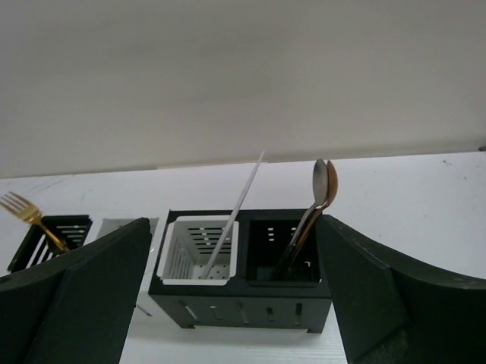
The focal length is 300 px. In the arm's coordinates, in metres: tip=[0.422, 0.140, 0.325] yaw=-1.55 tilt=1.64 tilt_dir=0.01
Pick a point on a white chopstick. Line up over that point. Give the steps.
White chopstick: pixel (240, 201)
Going straight down, the gripper lands: below the picture
Error right in the picture ≈ -0.016 m
Error up in the picture ≈ 0.133 m
Picture right, in the arm's axes = (cos(yaw), sin(yaw)) = (cos(-1.55), sin(-1.55)) = (0.021, -1.000)
Picture up, in the arm's axes = (-sin(yaw), cos(yaw)) = (1.000, 0.021)
Move = error right * picture right + error up * picture up = -0.016 * (0.021, -1.000) + 0.133 * (1.000, 0.021) = (0.133, 0.019) m
Goal = tip + move = (0.422, 0.140) + (0.133, 0.019) = (0.555, 0.159) m
Distance to move = sqrt(0.133^2 + 0.019^2) = 0.134 m
Lined up before the move (within 0.02 m)? 0.134 >= 0.02, so no
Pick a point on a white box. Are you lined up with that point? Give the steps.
White box: pixel (200, 255)
Going straight down, the gripper lands: below the picture
Error right in the picture ≈ -0.089 m
Error up in the picture ≈ 0.135 m
Picture right, in the arm's axes = (cos(yaw), sin(yaw)) = (cos(-1.55), sin(-1.55)) = (0.021, -1.000)
Picture up, in the arm's axes = (-sin(yaw), cos(yaw)) = (1.000, 0.021)
Move = error right * picture right + error up * picture up = -0.089 * (0.021, -1.000) + 0.135 * (1.000, 0.021) = (0.133, 0.092) m
Goal = tip + move = (0.422, 0.140) + (0.133, 0.092) = (0.555, 0.232) m
Distance to move = sqrt(0.133^2 + 0.092^2) = 0.162 m
Lined up (within 0.02 m)? 0.162 >= 0.02, so no
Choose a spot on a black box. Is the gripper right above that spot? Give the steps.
Black box: pixel (285, 258)
Going straight down, the gripper lands: below the picture
Error right in the picture ≈ 0.028 m
Error up in the picture ≈ 0.092 m
Picture right, in the arm's axes = (cos(yaw), sin(yaw)) = (cos(-1.55), sin(-1.55)) = (0.021, -1.000)
Picture up, in the arm's axes = (-sin(yaw), cos(yaw)) = (1.000, 0.021)
Move = error right * picture right + error up * picture up = 0.028 * (0.021, -1.000) + 0.092 * (1.000, 0.021) = (0.093, -0.026) m
Goal = tip + move = (0.422, 0.140) + (0.093, -0.026) = (0.515, 0.114) m
Distance to move = sqrt(0.093^2 + (-0.026)^2) = 0.097 m
Lined up (within 0.02 m)? 0.097 >= 0.02, so no
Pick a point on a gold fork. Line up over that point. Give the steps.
Gold fork: pixel (23, 208)
Going straight down, the gripper lands: below the picture
Error right in the picture ≈ -0.298 m
Error up in the picture ≈ 0.154 m
Picture right, in the arm's axes = (cos(yaw), sin(yaw)) = (cos(-1.55), sin(-1.55)) = (0.021, -1.000)
Picture up, in the arm's axes = (-sin(yaw), cos(yaw)) = (1.000, 0.021)
Move = error right * picture right + error up * picture up = -0.298 * (0.021, -1.000) + 0.154 * (1.000, 0.021) = (0.148, 0.301) m
Goal = tip + move = (0.422, 0.140) + (0.148, 0.301) = (0.570, 0.441) m
Distance to move = sqrt(0.148^2 + 0.301^2) = 0.335 m
Lined up before the move (within 0.02 m)? 0.335 >= 0.02, so no
